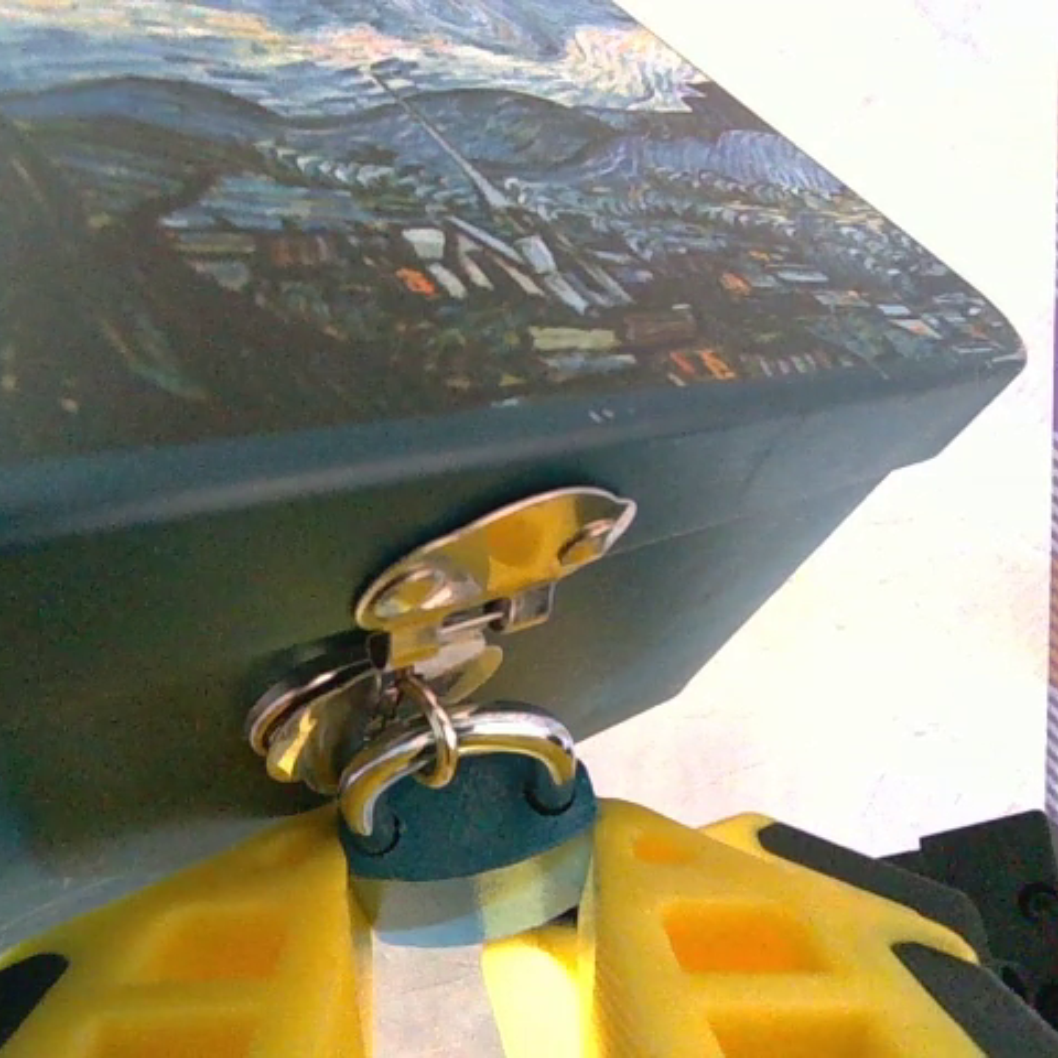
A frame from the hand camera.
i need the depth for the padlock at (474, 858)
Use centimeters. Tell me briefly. Seen from the camera, the padlock at (474, 858) lies at a depth of 7.6cm.
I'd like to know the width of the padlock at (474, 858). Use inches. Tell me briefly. Measured across, the padlock at (474, 858) comes to 0.9in.
